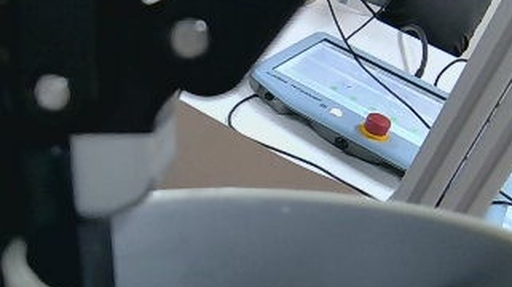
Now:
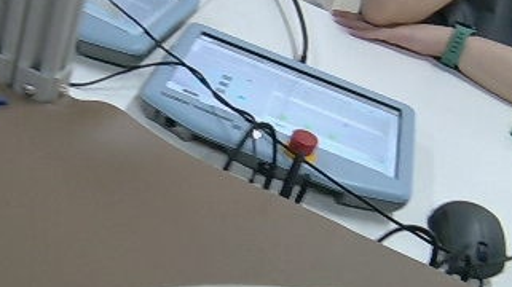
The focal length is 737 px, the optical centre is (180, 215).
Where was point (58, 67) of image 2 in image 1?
hidden
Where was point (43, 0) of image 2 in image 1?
[474, 177]
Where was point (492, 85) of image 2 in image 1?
out of view
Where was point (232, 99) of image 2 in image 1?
out of view
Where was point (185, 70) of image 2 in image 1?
out of view
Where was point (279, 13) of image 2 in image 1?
out of view
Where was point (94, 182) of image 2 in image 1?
out of view
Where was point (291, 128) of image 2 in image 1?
out of view
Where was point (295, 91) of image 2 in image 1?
out of view
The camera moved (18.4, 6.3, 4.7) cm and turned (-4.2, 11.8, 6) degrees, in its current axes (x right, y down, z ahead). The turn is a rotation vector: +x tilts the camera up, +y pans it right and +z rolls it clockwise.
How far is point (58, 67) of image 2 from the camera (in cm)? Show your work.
Match in image 1: hidden, so can't triangulate
Estimated depth ≈ 53.1 cm
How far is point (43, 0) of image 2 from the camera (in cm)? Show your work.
Match in image 1: (474, 177)
Lens distortion: small
With the camera's turn undone = (474, 177) rotated by (4.2, -11.8, -6) degrees = (303, 105)
Shift in x = 303 − 43 = 260 px
Pixels from centre = 303 − 180 = 123 px
Depth = (focal length × move right − pixels from centre × move ahead) / shift = (737 × 18.4 − 123 × 4.7) / 260 = (13560.8 − 578.1) / 260 = 12982.7 / 260 = 49.9 cm
